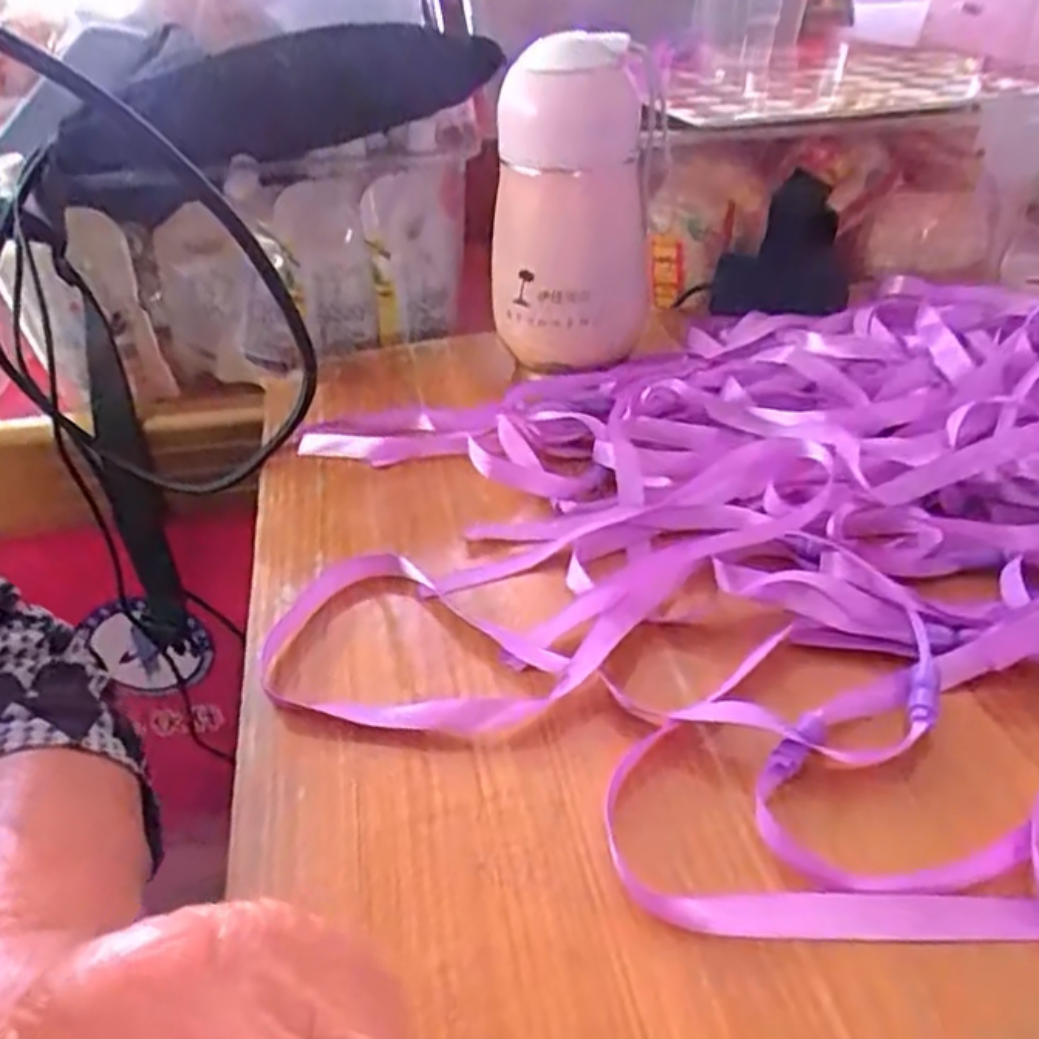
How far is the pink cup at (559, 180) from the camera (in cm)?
42.2
